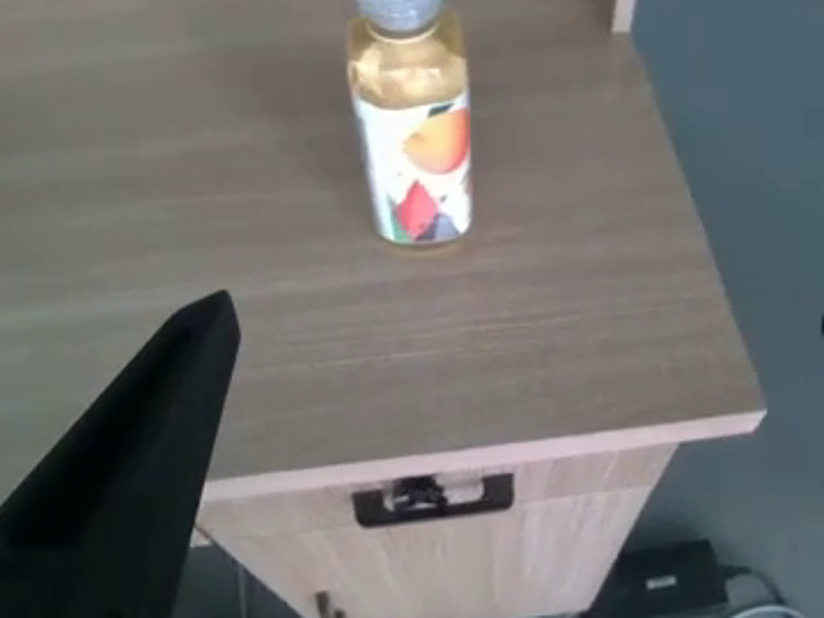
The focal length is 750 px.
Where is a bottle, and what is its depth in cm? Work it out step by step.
Pixel: (407, 44)
Endpoints: (355, 98), (467, 91)
Span in pixels = √((467 − 355)² + (98 − 91)²) = 112 px
Real span ≈ 5.9 cm
Depth = focal length × real span ÷ span in pixels = 750 × 5.9 ÷ 112 = 39.5 cm
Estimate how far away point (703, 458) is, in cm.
120.4
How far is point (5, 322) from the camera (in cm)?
46.6
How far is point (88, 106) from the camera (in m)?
0.566
